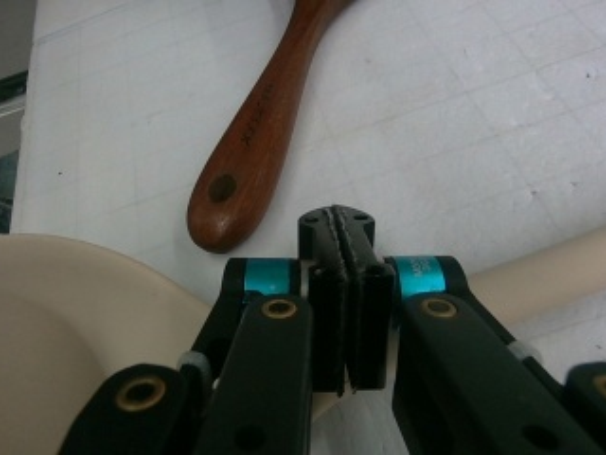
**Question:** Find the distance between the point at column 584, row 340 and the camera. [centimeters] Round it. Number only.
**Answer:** 10

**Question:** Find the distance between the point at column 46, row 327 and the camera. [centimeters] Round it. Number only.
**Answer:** 9

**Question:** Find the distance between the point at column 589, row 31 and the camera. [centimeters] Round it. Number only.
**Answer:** 14

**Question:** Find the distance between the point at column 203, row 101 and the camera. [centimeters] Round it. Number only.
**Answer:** 16

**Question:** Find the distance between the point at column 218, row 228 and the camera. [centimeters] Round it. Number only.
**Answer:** 12

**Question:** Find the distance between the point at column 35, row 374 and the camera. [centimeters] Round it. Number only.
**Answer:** 9

